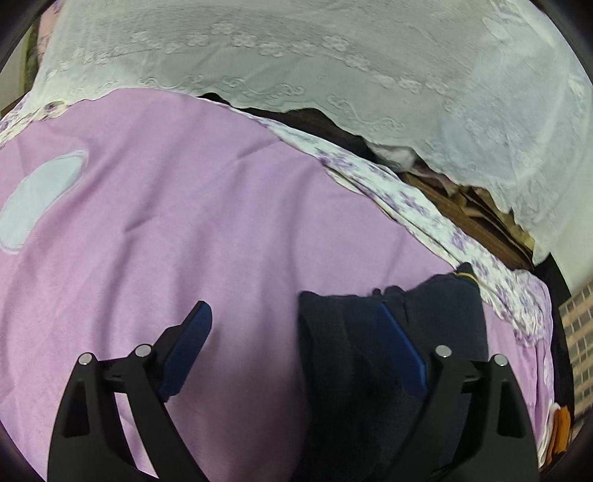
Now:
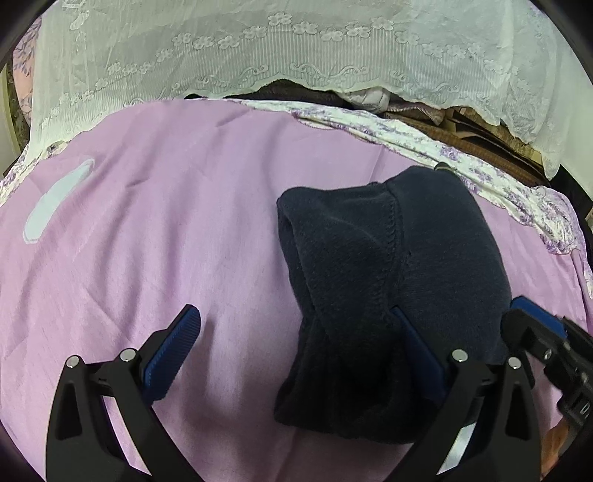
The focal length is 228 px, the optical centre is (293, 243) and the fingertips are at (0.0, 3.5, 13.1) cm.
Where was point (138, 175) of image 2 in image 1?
[139, 213]
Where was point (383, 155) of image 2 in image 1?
[403, 241]
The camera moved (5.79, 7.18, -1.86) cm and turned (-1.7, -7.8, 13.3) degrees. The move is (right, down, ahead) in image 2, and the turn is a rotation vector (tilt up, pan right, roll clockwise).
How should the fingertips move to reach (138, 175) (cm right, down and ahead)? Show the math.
In image 1: (139, 213)
Lens distortion: too large to triangulate
Depth by eye ≈ 20.9 cm
Right of the camera ≈ -17.9 cm
Down from the camera ≈ -7.9 cm
From the fingertips = (right, down, depth) - fingertips = (-17.9, -7.9, 20.9) - (0.0, 3.5, 13.1) = (-17.9, -11.4, 7.8) cm
Between the fingers? no
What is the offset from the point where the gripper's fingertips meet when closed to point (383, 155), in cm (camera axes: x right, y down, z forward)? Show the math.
In image 1: (403, 241)
Lens distortion: significant, but it mostly cancels in the depth
Without the rotation = (403, 241) rotated by (1.7, 7.8, -13.3) degrees = (440, 203)
Shift in x = 440 - 383 = 57 px
Pixels from centre = 440 - 293 = 147 px
Depth = (focal length × move right - pixels from centre × move ahead) / shift = (228 × 5.79 - 147 × (-1.86)) / 57 = (1320.12 - (-273.42)) / 57 = 1593.54 / 57 = 28.0 cm
Right of the camera ≈ 12.2 cm
Down from the camera ≈ -12.0 cm
From the fingertips = (right, down, depth) - fingertips = (12.2, -12.0, 28.0) - (0.0, 3.5, 13.1) = (12.2, -15.5, 14.9) cm
Between the fingers? no
